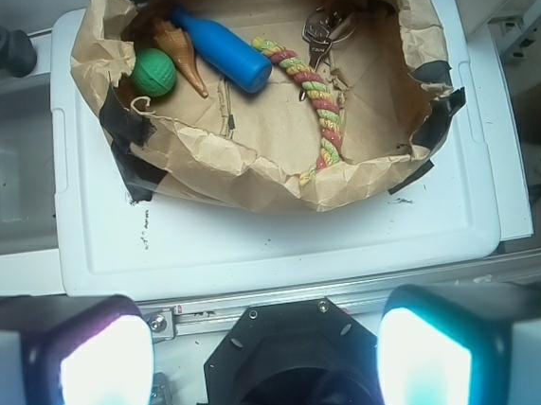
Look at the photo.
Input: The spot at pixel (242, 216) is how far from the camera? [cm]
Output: About 29.5 centimetres.
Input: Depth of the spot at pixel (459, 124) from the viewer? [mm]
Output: It's 311 millimetres away.
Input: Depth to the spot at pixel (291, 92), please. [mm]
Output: 302 millimetres, roughly.
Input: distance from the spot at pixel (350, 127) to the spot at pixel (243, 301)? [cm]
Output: Around 19.5 centimetres, point to point.
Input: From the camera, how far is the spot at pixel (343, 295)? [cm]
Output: Around 29.5 centimetres.
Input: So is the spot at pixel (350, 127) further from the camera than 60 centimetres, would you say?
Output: No.
